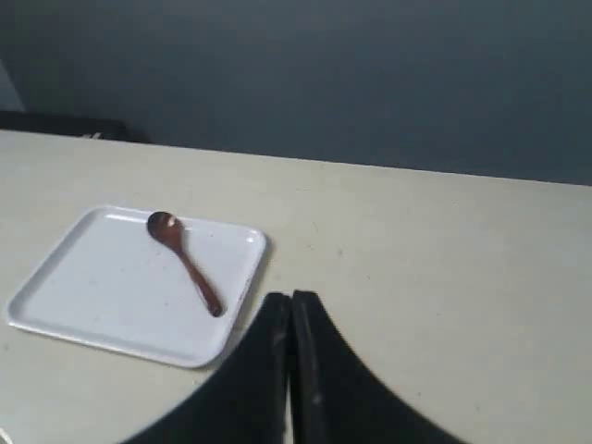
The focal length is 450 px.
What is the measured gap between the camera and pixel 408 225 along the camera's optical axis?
60.0 cm

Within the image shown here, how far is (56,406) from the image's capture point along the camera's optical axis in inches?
17.29

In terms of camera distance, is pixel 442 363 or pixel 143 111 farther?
pixel 143 111

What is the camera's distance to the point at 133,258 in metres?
0.570

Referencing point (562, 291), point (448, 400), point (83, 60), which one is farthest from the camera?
point (83, 60)

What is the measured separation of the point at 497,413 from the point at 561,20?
1.912 feet

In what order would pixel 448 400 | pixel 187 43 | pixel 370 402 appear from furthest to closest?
pixel 187 43 → pixel 448 400 → pixel 370 402

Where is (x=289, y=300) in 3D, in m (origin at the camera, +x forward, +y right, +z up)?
(0.110, -0.001, -0.023)

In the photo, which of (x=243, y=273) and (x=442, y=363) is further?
(x=243, y=273)

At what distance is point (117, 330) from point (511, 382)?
1.331 feet

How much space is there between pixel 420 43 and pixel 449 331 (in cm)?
48.0

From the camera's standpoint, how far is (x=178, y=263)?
561mm

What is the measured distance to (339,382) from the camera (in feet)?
0.250

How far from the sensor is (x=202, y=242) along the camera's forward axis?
23.03 inches

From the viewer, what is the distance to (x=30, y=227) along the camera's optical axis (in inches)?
24.46

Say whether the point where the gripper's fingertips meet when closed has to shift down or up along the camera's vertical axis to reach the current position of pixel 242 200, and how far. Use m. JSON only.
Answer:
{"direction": "up", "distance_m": 0.036}

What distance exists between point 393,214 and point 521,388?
9.98 inches

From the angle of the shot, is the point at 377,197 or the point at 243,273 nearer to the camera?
the point at 243,273

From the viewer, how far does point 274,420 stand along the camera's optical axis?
64mm

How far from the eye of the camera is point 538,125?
81.8cm

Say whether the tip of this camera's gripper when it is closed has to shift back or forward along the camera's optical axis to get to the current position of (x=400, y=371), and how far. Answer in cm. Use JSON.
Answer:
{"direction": "forward", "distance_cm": 33.5}

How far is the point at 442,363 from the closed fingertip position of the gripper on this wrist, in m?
0.392

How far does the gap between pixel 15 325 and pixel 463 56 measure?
73.6cm

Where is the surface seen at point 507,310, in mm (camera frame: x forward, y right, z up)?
(502, 232, -117)

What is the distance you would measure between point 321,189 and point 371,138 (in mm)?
285

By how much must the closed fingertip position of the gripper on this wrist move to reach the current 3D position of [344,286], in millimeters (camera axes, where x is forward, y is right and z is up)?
(411, 59, -65)

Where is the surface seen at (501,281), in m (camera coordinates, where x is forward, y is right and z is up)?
(0.530, 0.239, -0.091)
